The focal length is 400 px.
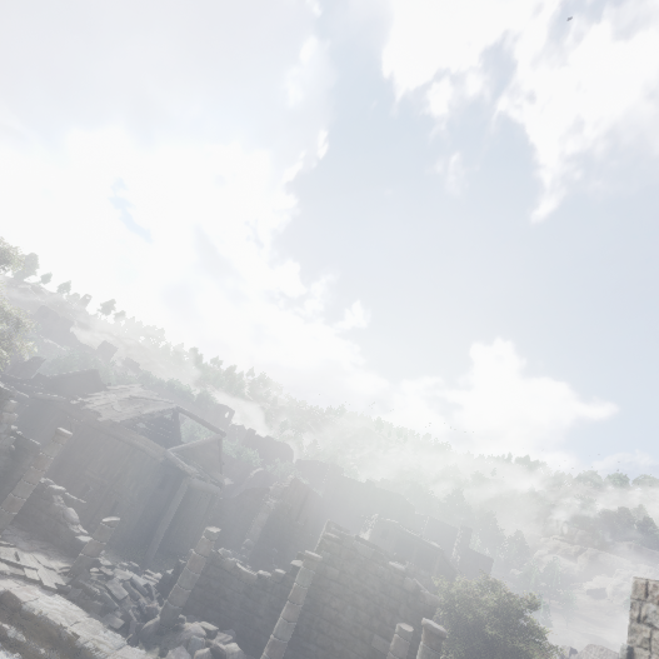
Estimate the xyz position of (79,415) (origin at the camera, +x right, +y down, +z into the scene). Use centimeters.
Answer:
(-1678, 595, 2686)

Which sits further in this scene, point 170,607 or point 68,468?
point 68,468

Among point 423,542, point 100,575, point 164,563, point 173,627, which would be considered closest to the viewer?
point 173,627

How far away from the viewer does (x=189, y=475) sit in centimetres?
2355

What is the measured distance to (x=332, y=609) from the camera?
1450cm

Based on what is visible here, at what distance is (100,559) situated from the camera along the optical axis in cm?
1536

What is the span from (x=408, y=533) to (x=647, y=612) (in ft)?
117

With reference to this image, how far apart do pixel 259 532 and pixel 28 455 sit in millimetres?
16289

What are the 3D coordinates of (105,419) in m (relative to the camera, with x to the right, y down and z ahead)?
(-14.72, 6.08, 26.31)

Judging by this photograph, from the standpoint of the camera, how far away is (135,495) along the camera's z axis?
2334 cm

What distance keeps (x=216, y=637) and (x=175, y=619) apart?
1432 mm

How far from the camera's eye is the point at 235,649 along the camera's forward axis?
11978 mm

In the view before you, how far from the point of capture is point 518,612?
22.9m

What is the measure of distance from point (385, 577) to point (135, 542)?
53.9ft

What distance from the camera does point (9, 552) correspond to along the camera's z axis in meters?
13.0

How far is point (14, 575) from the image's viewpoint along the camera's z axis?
10953 mm

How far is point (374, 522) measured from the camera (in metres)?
40.2

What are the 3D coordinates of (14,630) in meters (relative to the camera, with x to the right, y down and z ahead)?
(-7.71, 7.43, 9.63)

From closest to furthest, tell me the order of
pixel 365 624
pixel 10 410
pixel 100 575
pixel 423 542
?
pixel 100 575 → pixel 365 624 → pixel 10 410 → pixel 423 542

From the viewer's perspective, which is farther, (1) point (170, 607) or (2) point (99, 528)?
(2) point (99, 528)

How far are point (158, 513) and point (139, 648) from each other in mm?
14935

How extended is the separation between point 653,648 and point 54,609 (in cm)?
1317
